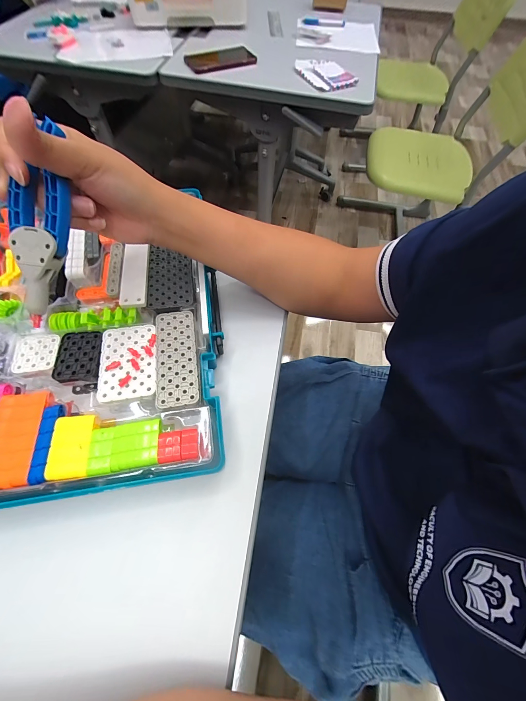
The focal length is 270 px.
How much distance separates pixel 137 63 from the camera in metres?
0.624

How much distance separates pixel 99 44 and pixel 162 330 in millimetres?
868

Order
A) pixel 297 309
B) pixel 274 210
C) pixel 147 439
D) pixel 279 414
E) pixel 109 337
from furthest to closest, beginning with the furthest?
1. pixel 274 210
2. pixel 279 414
3. pixel 297 309
4. pixel 109 337
5. pixel 147 439

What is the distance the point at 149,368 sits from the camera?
259 mm

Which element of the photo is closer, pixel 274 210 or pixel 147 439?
pixel 147 439

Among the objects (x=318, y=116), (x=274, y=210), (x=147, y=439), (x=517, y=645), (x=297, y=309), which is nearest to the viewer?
(x=517, y=645)

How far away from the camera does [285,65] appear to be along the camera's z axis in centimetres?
65.0

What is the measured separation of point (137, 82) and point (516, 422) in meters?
0.908

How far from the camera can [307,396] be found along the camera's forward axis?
418mm

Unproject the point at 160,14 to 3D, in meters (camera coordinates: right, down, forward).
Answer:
(-0.252, -0.828, 0.687)

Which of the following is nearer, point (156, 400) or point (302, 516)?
point (156, 400)

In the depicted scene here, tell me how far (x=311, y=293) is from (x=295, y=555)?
1.047ft

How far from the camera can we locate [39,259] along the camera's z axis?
7.64 inches

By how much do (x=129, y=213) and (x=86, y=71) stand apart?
0.686 metres

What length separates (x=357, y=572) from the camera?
316mm

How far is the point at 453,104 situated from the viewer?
1.383 meters

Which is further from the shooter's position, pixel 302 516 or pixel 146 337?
pixel 302 516

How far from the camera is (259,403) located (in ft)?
0.957

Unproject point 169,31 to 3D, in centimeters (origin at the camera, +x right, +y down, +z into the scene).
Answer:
(-23.8, -81.3, 70.9)

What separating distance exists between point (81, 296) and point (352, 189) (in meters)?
1.427

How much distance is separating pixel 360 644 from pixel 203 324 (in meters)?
0.401

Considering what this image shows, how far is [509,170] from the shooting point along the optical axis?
1.255m

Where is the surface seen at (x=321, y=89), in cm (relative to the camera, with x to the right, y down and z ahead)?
(12.2, -54.9, 57.8)
